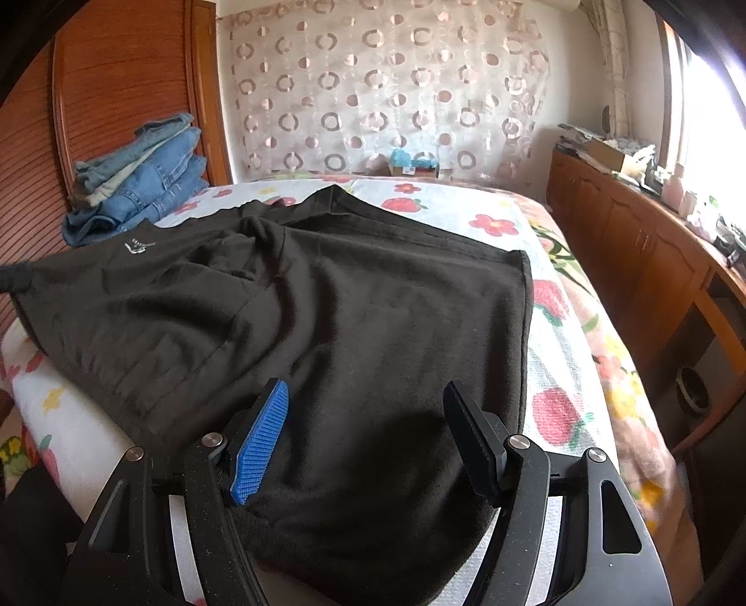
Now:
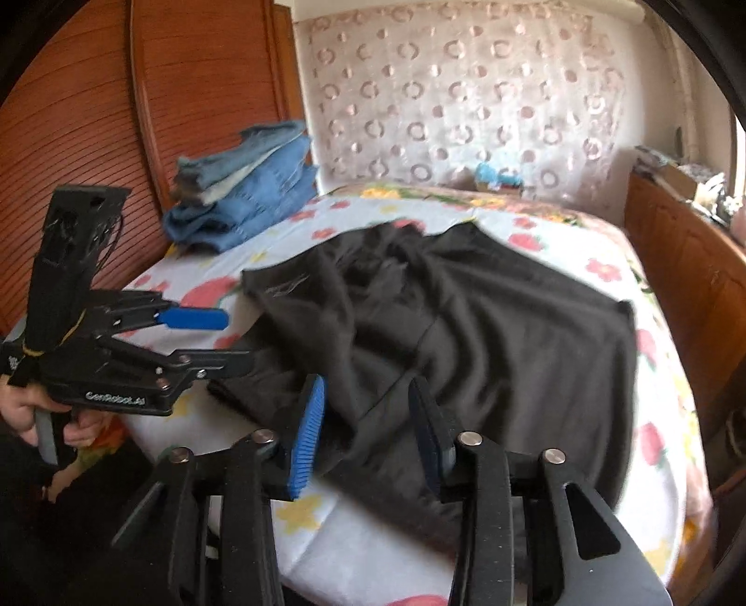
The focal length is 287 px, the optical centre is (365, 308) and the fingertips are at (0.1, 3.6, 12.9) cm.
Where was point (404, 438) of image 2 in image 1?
[200, 413]
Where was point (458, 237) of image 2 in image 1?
[319, 205]
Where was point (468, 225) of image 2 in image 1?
[330, 190]
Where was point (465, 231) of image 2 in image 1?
[327, 198]
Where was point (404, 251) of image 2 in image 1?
[255, 224]
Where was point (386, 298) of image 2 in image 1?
[222, 271]
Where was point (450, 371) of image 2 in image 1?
[268, 339]
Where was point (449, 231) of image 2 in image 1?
[309, 199]
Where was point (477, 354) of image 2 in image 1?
[302, 318]
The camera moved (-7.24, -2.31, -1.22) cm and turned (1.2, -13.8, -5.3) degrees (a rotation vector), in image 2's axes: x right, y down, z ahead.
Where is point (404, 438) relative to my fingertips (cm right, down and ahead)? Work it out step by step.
Same point in image 1: (200, 413)
Lens distortion: too large to triangulate
Depth ≈ 14.1 cm
Right of the camera ≈ 2.1 cm
Down from the camera ≈ 6.9 cm
From the fingertips = (right, down, depth) - fingertips = (2.1, 6.9, 14.1) - (0.1, 3.6, 12.9) = (2.0, 3.3, 1.2) cm
If I closed now, would that point be between the fingertips? no
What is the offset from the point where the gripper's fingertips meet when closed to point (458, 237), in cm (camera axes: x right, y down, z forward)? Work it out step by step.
Same point in image 1: (319, 205)
Lens distortion: too large to triangulate
Depth ≈ 29.9 cm
Right of the camera ≈ 10.3 cm
Down from the camera ≈ -7.9 cm
From the fingertips = (right, down, depth) - fingertips = (10.3, -7.9, 29.9) - (0.1, 3.6, 12.9) = (10.2, -11.5, 17.0) cm
If I closed now, would that point be between the fingertips? no
